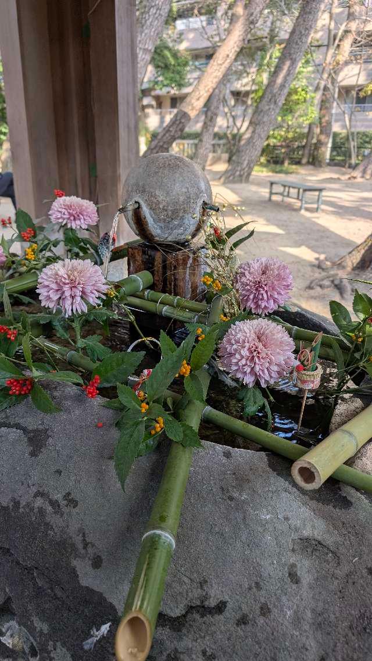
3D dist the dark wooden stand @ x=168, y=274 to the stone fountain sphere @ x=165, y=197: 0.2 meters.
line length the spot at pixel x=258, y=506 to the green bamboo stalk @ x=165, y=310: 0.5 meters.
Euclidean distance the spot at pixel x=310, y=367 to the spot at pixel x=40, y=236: 0.8 meters.
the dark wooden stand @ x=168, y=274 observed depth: 1.4 meters.
